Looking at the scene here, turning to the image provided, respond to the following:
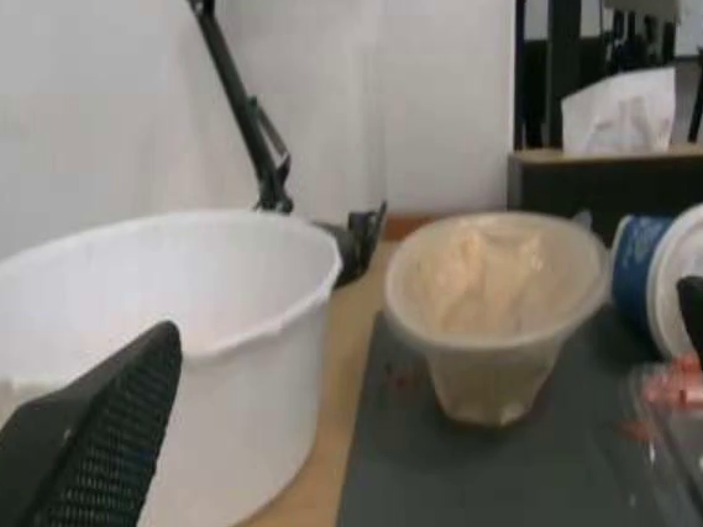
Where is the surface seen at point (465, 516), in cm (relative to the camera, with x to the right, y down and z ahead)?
(6.2, 10.3, 32.2)

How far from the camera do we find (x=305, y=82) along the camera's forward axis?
0.78m

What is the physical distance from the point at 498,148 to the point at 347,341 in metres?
0.31

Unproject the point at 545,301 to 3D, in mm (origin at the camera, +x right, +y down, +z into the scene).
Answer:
(144, 22, 439)

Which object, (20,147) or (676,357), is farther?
(20,147)

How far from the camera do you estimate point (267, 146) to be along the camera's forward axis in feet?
2.16

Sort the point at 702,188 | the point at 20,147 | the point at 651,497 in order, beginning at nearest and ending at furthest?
the point at 651,497
the point at 702,188
the point at 20,147

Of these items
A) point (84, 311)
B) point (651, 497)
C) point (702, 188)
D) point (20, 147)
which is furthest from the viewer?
point (20, 147)

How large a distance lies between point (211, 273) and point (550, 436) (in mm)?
267

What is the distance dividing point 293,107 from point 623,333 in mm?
472

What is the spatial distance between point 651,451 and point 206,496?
24.7 centimetres

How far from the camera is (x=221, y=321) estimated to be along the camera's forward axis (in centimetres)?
47.3

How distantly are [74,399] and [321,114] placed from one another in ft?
2.35

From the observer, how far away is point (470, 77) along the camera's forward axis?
70.5 cm

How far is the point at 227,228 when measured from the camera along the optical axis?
0.48 metres

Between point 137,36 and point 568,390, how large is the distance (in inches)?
25.49

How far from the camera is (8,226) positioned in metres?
0.90

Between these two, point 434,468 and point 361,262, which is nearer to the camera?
point 434,468

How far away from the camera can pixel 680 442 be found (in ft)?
1.10

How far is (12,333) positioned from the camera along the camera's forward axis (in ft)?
1.29

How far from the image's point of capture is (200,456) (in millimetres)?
306

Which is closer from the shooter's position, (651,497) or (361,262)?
(651,497)

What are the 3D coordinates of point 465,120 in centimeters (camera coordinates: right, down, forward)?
(13.7, -12.8, 71.8)
